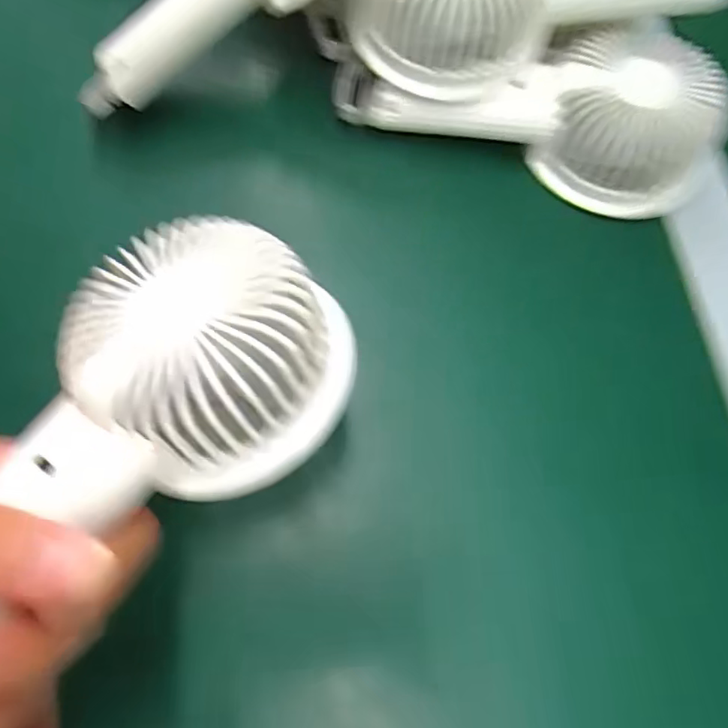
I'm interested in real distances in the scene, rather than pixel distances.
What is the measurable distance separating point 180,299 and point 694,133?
0.246m

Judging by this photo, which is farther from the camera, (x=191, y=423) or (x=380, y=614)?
(x=380, y=614)

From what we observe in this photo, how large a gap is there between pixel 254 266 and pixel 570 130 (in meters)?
0.183

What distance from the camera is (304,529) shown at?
0.542m

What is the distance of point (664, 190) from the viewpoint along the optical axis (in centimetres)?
29.0

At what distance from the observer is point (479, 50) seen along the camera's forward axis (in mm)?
281

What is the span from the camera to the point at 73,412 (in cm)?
17.3

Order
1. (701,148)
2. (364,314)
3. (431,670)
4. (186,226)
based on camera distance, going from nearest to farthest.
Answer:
(186,226), (701,148), (364,314), (431,670)

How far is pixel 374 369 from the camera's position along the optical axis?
1.607ft

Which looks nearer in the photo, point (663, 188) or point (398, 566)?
point (663, 188)

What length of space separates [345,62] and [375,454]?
0.323 m

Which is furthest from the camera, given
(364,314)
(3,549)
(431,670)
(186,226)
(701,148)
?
(431,670)

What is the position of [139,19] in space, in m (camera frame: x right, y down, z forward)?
(-0.107, -0.165, 0.281)

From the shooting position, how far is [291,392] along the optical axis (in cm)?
18.1

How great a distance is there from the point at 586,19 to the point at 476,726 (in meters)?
0.513

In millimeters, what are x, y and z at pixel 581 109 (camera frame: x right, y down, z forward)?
(101, -118, 275)

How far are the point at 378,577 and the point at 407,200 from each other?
0.342m

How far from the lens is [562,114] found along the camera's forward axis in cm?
28.0

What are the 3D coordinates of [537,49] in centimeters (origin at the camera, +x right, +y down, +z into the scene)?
(8.6, -15.7, 29.4)

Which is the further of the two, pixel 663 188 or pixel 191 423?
pixel 663 188

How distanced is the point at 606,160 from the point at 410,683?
45.3 centimetres

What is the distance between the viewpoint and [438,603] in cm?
52.6

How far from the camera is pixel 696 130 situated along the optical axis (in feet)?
0.901
